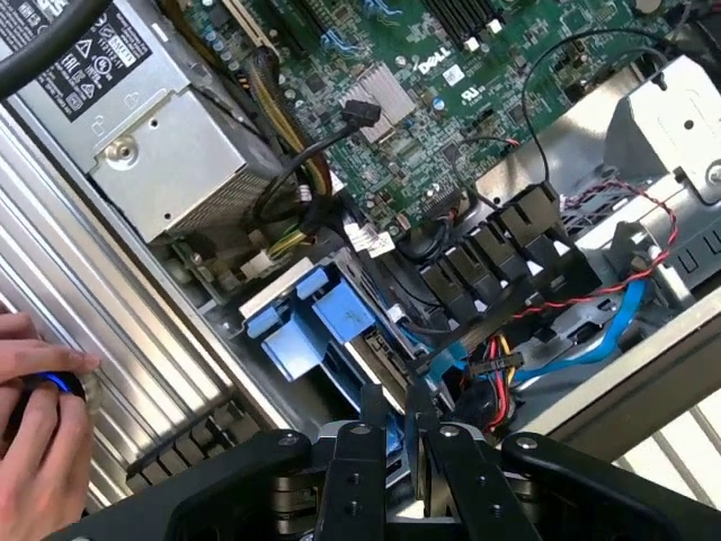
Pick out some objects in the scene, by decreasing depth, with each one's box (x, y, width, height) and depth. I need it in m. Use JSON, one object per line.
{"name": "green motherboard", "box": [186, 0, 493, 237], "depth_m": 0.344}
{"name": "silver heatsink", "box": [340, 63, 77, 80], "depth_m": 0.334}
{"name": "blue flat cable", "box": [321, 29, 38, 24], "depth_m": 0.329}
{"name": "black cable connector", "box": [341, 100, 41, 28], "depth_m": 0.289}
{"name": "black plastic bracket", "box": [420, 259, 58, 63], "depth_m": 0.288}
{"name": "black plastic bracket", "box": [445, 243, 57, 62], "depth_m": 0.284}
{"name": "black plastic bracket", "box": [466, 223, 63, 60], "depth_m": 0.283}
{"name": "blue flat cable", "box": [514, 281, 133, 101], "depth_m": 0.228}
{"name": "silver power supply", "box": [0, 0, 282, 242], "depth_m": 0.203}
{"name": "black cable connector", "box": [469, 353, 55, 25], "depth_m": 0.189}

